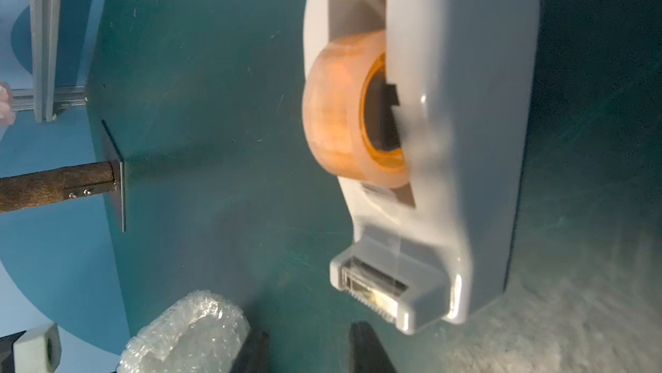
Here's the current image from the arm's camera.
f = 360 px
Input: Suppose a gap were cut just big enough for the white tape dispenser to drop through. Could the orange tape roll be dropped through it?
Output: yes
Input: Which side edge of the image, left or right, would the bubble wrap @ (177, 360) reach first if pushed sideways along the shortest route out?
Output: left
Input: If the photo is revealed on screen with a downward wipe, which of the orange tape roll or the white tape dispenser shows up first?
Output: the white tape dispenser
